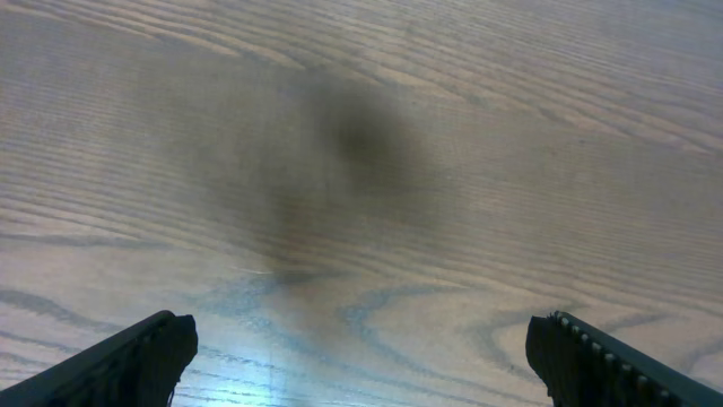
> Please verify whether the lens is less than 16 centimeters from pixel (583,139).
nope
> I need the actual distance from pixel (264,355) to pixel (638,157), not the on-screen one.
My estimate is 410 millimeters.
